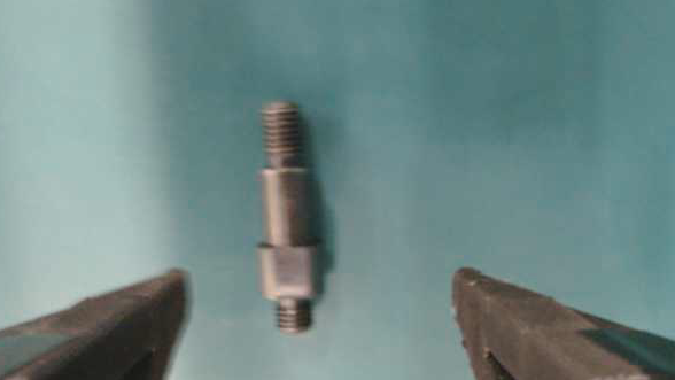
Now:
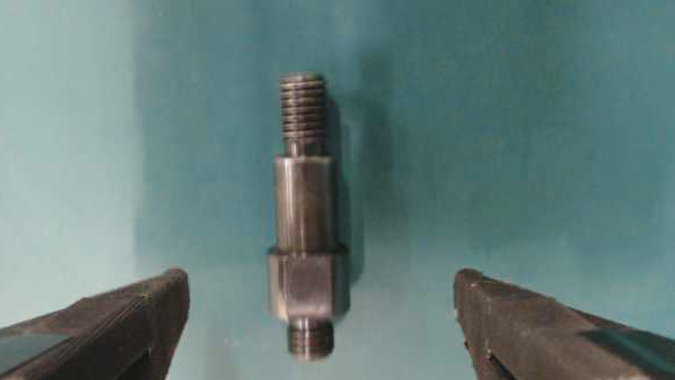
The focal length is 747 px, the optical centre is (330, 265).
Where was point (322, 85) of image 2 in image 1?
[296, 111]
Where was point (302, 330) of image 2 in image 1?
[286, 308]
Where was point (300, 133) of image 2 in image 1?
[279, 150]
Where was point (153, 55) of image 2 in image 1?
[161, 89]
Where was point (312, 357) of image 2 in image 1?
[296, 331]
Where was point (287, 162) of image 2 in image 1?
[270, 173]
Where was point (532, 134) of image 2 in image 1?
[469, 145]
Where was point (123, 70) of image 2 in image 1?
[137, 102]
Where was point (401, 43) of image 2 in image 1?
[360, 74]
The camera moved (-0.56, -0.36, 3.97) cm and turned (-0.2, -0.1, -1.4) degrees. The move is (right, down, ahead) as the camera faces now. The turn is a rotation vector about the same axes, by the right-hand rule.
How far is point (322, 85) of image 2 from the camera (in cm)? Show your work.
In image 1: (296, 111)
Lens distortion: small
Without the rotation = (296, 111) rotated by (0.2, 0.1, 1.4) degrees = (301, 108)
Parallax in y = 108 − 85 = 23 px
Pixels from centre = 108 − 265 = -157 px
Depth = (focal length × move down − pixels from centre × move ahead) ÷ parallax = (747 × (-0.36) − (-157) × 3.97) ÷ 23 = (-268.92 − (-623.29)) ÷ 23 = 354.37 ÷ 23 = 15.4 cm
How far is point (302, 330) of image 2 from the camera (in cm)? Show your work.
In image 1: (286, 308)
Lens distortion: small
Without the rotation = (286, 308) rotated by (0.2, 0.1, 1.4) degrees = (286, 304)
Parallax in y = 304 − 330 = -26 px
Pixels from centre = 304 − 265 = 39 px
Depth = (focal length × move down − pixels from centre × move ahead) ÷ parallax = (747 × (-0.36) − 39 × 3.97) ÷ (-26) = (-268.92 − 154.83) ÷ (-26) = -423.75 ÷ (-26) = 16.3 cm
